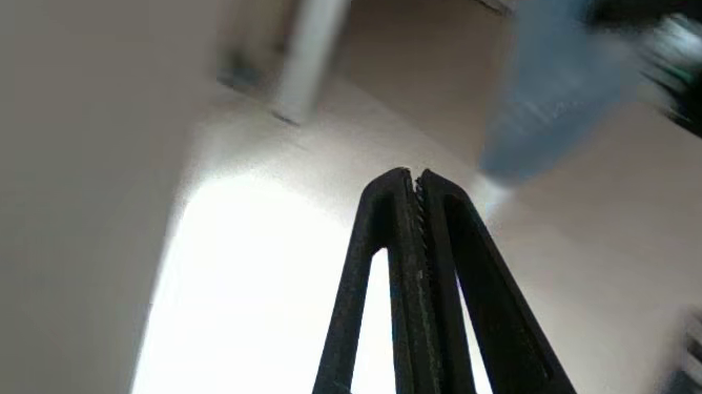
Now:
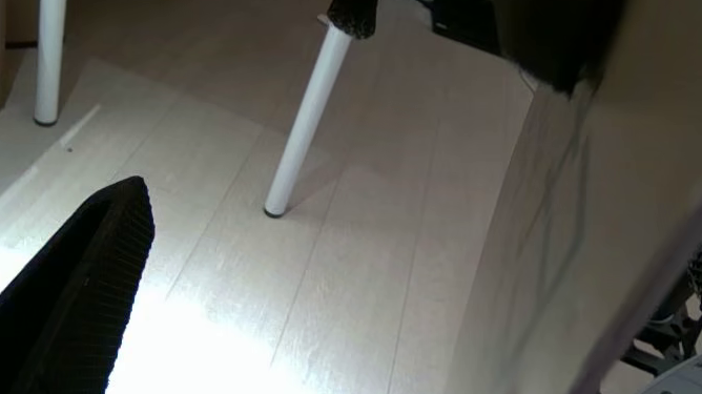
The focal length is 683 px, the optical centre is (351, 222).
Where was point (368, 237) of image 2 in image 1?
[544, 293]
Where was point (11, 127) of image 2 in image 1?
[263, 118]
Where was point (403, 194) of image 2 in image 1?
[591, 263]
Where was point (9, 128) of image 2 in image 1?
[262, 119]
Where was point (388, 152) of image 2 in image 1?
[587, 220]
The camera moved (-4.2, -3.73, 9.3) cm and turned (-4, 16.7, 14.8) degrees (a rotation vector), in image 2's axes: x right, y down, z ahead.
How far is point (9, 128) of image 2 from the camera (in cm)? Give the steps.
In image 1: (262, 119)
Lens distortion: small
With the camera's turn undone = (262, 119) rotated by (4, -16.7, -14.8) degrees = (11, 115)
Disparity in y = 115 − 128 = -13 px
Pixels from centre = 115 − 222 = -107 px
Depth = (focal length × move down − pixels from centre × move ahead) ÷ disparity = (683 × (-3.73) − (-107) × 9.3) ÷ (-13) = (-2547.59 − (-995.1)) ÷ (-13) = -1552.49 ÷ (-13) = 119.4 cm
